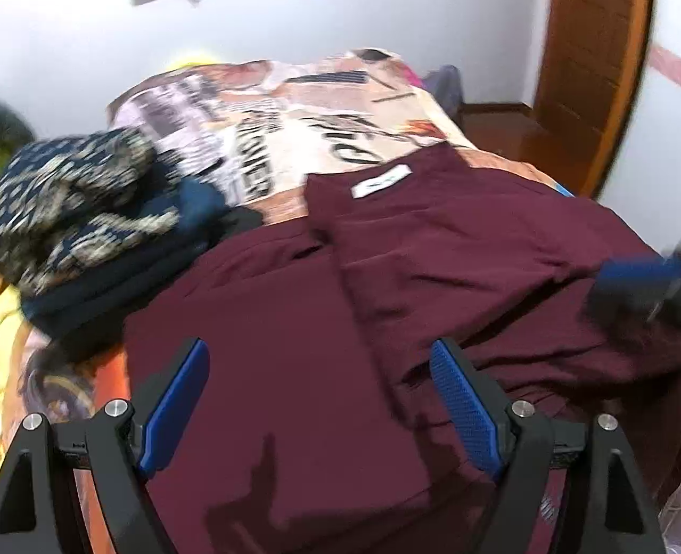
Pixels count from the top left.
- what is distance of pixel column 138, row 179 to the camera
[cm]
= 23
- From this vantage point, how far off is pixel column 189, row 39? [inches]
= 38
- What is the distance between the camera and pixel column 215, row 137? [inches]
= 18
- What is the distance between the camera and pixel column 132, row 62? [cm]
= 93
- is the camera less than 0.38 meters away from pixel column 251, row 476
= Yes
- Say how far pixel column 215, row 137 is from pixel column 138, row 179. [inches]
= 11
